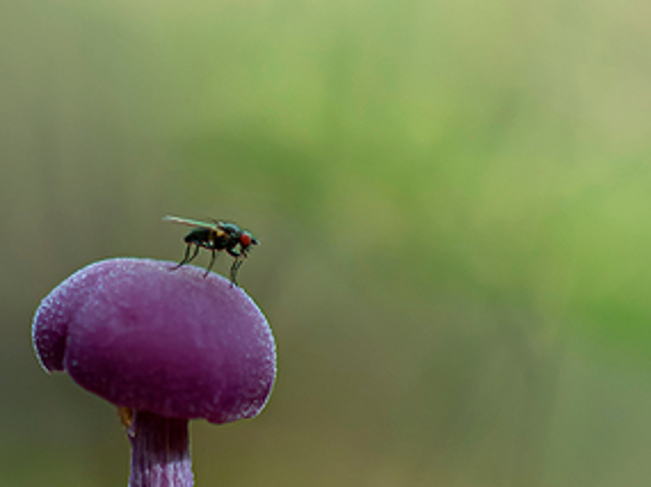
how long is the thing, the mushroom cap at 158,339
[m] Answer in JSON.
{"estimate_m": 0.019}
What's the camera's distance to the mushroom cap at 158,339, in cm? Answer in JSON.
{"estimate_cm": 8.3}
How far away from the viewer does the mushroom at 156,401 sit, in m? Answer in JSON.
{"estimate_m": 0.084}
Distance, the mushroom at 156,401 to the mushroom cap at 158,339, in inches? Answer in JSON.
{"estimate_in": 0.2}
